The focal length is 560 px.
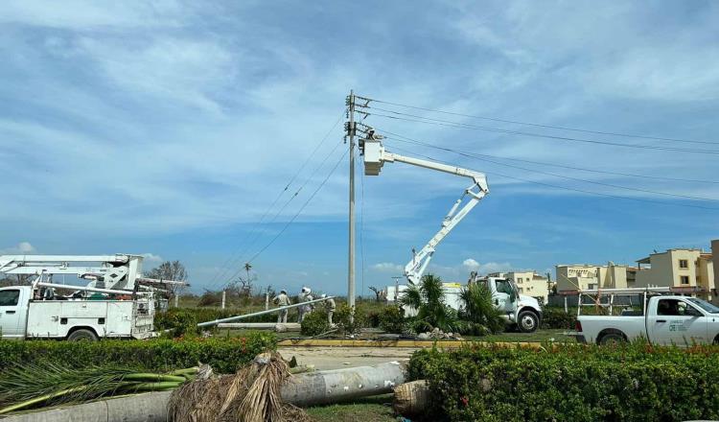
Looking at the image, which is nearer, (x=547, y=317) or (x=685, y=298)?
(x=685, y=298)

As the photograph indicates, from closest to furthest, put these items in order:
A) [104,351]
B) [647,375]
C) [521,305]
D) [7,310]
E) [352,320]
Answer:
[647,375], [104,351], [7,310], [352,320], [521,305]

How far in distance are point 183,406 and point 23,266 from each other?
11.6 meters

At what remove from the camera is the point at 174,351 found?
9008mm

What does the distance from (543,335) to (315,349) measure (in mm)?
9151

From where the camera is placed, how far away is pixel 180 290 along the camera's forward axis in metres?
30.7

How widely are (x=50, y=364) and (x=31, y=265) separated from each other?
9.53 meters

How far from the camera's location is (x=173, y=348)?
9023 millimetres

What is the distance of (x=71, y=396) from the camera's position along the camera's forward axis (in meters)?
7.04

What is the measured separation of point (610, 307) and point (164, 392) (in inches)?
682

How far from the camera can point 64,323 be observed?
14445mm

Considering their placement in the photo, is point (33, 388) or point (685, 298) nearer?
point (33, 388)

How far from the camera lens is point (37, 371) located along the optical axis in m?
7.49

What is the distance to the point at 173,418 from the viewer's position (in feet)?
22.6

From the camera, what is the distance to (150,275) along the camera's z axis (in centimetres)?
3622

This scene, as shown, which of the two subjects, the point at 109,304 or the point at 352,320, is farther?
the point at 352,320

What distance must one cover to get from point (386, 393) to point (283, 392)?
1.93 metres

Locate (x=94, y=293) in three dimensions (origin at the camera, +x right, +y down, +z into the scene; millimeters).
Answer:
(-7713, 2413, 16391)

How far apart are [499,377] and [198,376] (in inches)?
152

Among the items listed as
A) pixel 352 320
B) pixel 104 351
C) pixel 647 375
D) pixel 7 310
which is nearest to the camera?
pixel 647 375

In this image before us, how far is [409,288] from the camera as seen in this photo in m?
20.4

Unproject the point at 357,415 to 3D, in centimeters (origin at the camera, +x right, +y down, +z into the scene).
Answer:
(-3, 282, 776)

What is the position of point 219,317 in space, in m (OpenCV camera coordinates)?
(-5.92, 4.51, 23.75)
